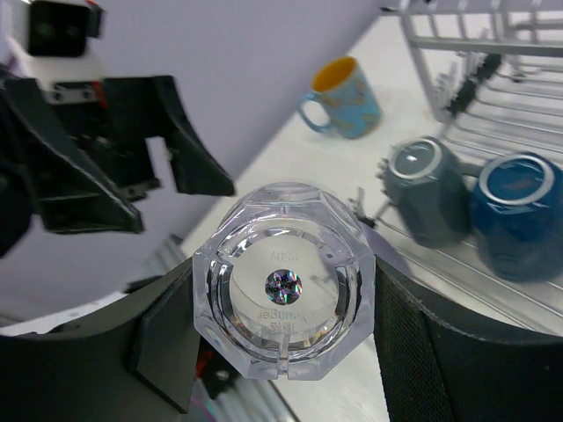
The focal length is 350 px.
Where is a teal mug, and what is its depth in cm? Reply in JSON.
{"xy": [340, 88], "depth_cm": 53.7}
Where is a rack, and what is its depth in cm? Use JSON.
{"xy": [497, 97], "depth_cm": 50.6}
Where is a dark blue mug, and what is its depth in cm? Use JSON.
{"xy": [516, 197], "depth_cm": 25.8}
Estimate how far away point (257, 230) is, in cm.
11.6
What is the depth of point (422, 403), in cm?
8.5
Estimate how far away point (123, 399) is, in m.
0.073
